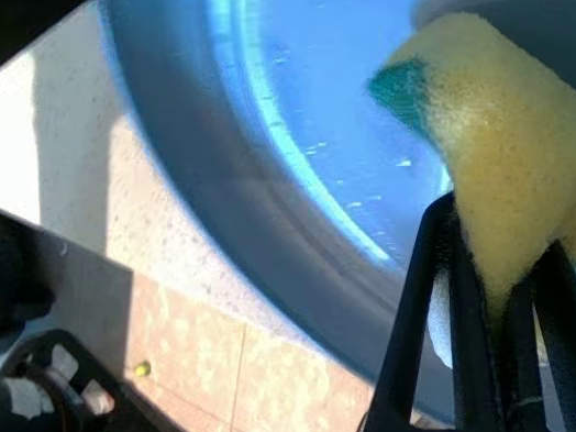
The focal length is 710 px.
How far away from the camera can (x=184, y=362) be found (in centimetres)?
185.5

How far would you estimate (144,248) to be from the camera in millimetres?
519

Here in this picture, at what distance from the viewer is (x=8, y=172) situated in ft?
2.107

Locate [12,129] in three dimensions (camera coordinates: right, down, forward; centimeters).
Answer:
(-22.0, -7.0, 63.2)

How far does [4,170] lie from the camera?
0.647 m

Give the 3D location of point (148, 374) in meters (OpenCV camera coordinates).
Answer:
(-0.355, 0.416, 1.941)

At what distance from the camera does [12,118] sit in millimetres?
630

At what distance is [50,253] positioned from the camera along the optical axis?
2147 mm

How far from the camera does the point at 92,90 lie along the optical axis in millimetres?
553

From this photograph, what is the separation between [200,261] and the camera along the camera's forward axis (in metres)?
0.483

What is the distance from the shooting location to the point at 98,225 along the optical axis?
564mm
